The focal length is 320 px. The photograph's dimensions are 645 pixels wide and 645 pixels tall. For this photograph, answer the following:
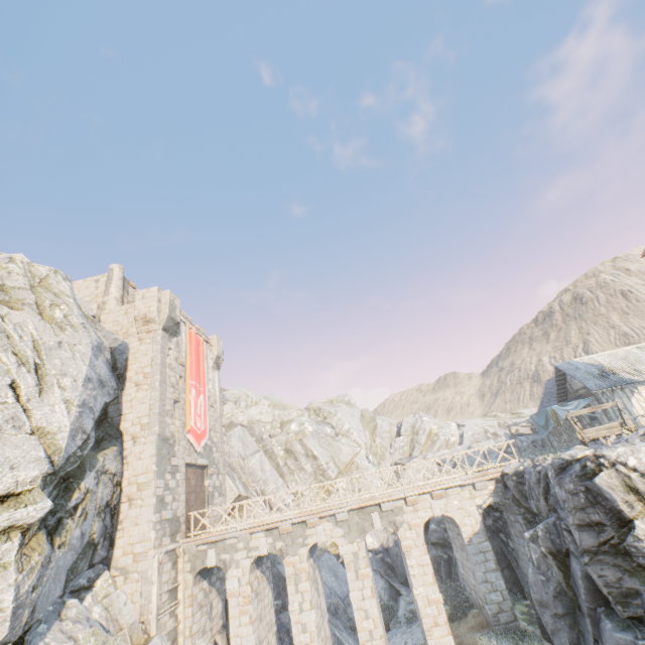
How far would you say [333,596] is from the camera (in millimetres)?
22875

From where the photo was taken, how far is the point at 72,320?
47.0 ft

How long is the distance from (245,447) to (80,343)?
2029 cm

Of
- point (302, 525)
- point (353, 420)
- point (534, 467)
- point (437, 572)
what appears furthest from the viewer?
point (353, 420)

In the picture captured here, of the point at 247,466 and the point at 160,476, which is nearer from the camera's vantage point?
the point at 160,476

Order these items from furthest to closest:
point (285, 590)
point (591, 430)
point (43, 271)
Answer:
point (285, 590), point (43, 271), point (591, 430)

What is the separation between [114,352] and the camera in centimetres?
1856

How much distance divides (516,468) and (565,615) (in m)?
5.40

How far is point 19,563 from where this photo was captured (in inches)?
343

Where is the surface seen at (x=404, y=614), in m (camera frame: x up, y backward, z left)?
(-19.00, -21.00, -5.35)

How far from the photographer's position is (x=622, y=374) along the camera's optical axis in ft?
81.0

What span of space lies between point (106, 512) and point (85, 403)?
18.6ft

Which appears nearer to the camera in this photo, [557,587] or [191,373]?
[557,587]

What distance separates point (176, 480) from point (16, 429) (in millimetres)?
10180

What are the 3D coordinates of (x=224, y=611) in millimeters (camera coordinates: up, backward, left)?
(-16941, -18922, 5765)

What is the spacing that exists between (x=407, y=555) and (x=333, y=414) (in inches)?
984

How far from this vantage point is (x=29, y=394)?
35.9ft

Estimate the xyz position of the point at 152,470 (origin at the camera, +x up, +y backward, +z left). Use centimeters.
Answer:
(-765, -1670, 880)

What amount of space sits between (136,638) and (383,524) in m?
11.4

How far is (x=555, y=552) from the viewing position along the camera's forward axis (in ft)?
39.2

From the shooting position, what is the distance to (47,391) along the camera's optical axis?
11.5m

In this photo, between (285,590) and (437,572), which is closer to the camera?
(285,590)

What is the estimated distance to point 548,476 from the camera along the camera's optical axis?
40.1 feet
